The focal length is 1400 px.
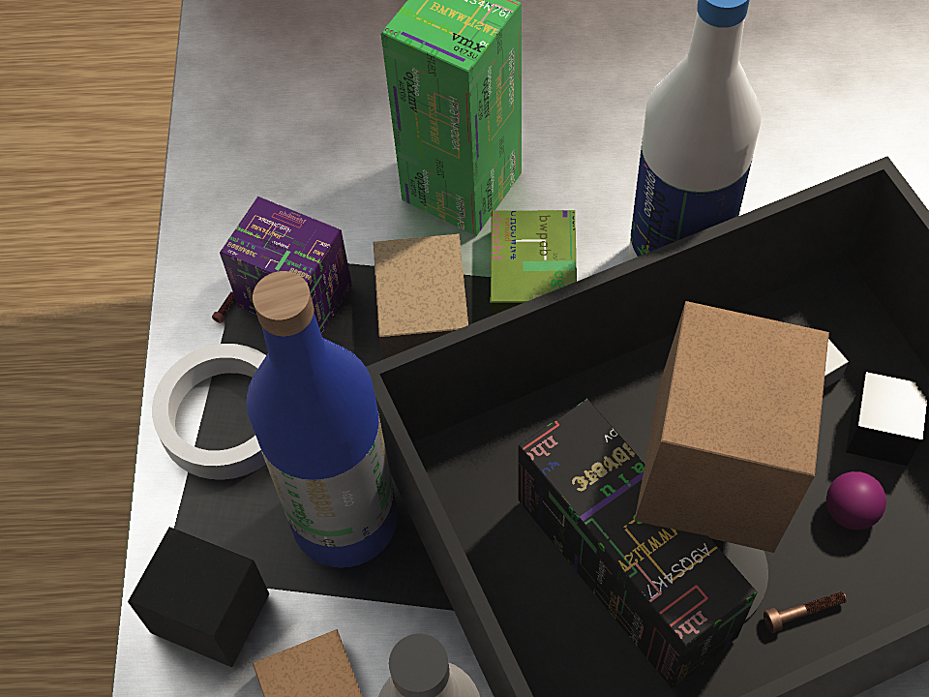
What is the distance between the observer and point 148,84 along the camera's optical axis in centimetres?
199.4

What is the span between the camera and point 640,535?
874mm

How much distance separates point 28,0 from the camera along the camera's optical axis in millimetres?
2082

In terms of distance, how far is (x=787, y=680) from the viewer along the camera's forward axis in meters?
0.81

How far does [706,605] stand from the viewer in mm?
850

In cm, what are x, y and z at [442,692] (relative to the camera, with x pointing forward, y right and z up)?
(71.9, -1.1, -17.7)

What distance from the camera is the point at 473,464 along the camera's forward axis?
39.63 inches

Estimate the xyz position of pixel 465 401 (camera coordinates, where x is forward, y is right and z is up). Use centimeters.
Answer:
(99.9, 0.1, -3.8)

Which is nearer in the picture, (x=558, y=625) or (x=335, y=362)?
(x=335, y=362)

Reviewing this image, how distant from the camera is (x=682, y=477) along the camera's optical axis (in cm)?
82.4

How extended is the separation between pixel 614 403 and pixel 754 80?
0.33 metres

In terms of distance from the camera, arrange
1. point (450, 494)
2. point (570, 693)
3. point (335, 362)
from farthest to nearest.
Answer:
point (450, 494)
point (570, 693)
point (335, 362)

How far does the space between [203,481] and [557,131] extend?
1.344 ft

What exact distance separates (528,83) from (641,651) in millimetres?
497

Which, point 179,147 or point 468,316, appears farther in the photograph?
point 179,147

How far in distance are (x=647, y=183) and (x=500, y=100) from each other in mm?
131

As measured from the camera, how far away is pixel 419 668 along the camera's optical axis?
703 mm
